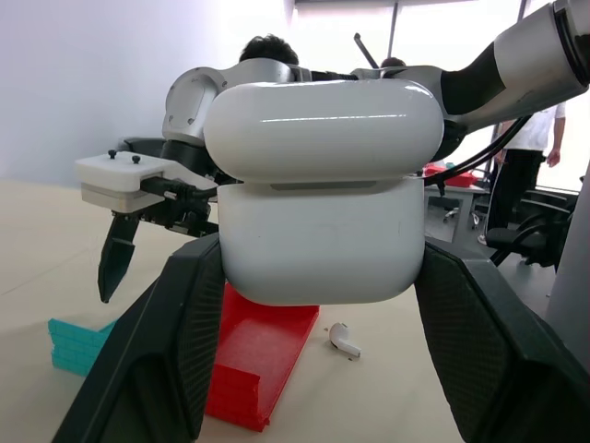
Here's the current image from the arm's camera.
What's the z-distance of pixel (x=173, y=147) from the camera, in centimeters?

28.6 cm

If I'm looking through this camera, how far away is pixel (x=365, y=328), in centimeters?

31.8 cm

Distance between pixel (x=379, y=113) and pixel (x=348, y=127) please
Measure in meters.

0.007 m

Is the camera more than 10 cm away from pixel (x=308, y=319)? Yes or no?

yes

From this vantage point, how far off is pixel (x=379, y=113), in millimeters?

74 mm

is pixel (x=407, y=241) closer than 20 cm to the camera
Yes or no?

yes

